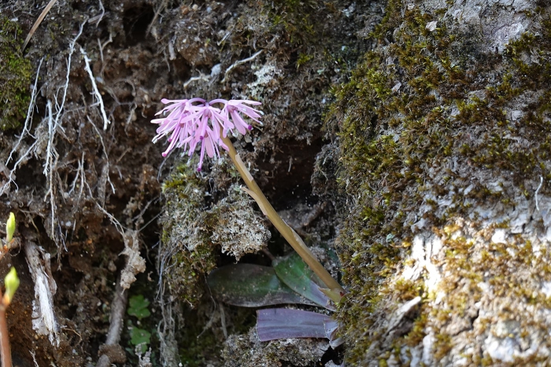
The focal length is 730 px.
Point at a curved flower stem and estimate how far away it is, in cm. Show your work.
Position in the image: (283, 225)
Edges: (220, 132), (340, 299)
Apparent size = sqrt((340 - 220)^2 + (299 - 132)^2) = 206 px
True size ≈ 8.1 cm
Distance = focal length * true size / apparent size = 730 * 8.1 / 206 = 28.7 cm
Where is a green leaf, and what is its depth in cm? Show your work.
Position in the image: (250, 286)
Edges: (207, 278), (313, 303)
Apparent size = sqrt((313 - 207)^2 + (303 - 278)^2) = 109 px
True size ≈ 5.0 cm
Distance = focal length * true size / apparent size = 730 * 5.0 / 109 = 33.5 cm
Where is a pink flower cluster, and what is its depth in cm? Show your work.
Position in the image: (203, 123)
Edges: (157, 131), (261, 112)
Apparent size = sqrt((261 - 157)^2 + (131 - 112)^2) = 106 px
True size ≈ 4.0 cm
Distance = focal length * true size / apparent size = 730 * 4.0 / 106 = 27.5 cm
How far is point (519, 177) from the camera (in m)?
0.257
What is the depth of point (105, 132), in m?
0.345
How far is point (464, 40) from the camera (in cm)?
28.7
